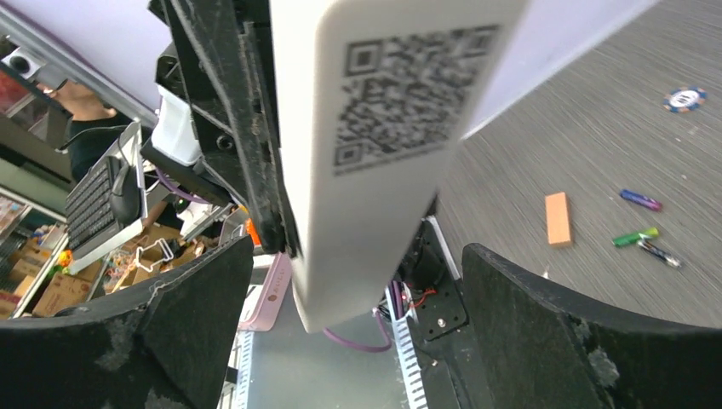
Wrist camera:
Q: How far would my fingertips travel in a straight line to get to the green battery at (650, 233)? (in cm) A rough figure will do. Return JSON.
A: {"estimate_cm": 41}
